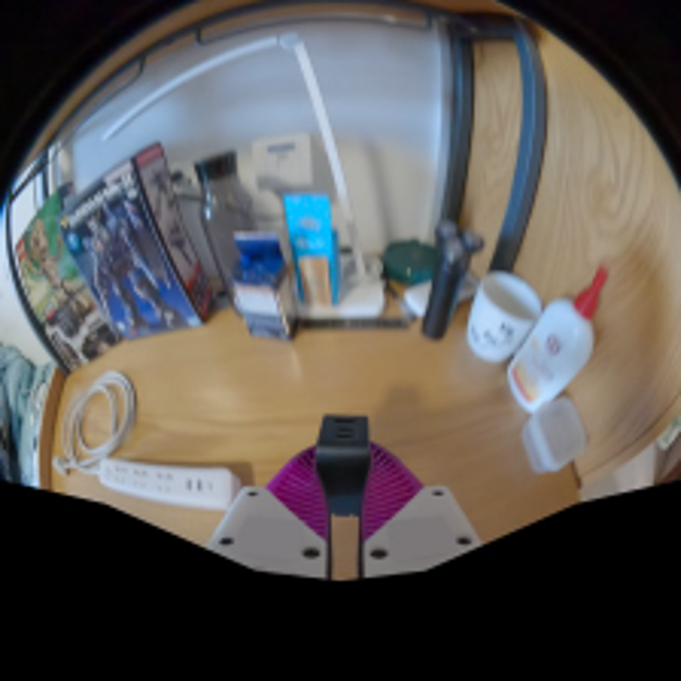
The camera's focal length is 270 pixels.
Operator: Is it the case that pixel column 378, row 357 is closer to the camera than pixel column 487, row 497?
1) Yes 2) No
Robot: 2)
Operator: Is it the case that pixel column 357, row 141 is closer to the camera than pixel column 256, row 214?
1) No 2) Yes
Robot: 2)
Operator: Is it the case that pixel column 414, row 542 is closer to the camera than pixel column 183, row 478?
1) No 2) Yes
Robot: 2)
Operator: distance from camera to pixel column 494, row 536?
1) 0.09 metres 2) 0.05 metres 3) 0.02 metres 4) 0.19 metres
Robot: 4)
